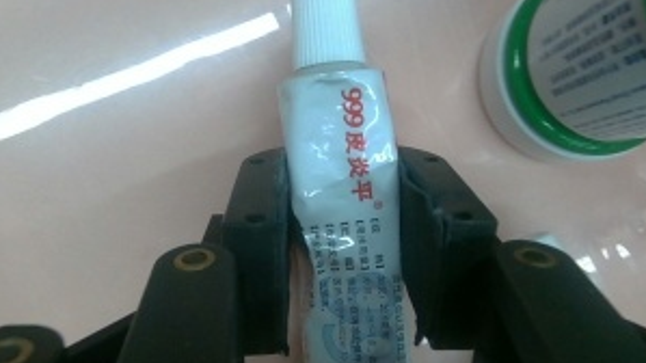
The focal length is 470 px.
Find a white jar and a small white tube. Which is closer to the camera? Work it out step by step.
White jar: pixel (614, 57), depth ≈ 6.8 cm
Small white tube: pixel (348, 284), depth ≈ 9.8 cm
Depths: 6.8 < 9.8
Closer to the camera: white jar
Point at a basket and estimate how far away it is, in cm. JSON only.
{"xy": [74, 98], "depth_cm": 10.8}
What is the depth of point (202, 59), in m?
0.108
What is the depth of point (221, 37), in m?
0.108
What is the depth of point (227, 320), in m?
0.065
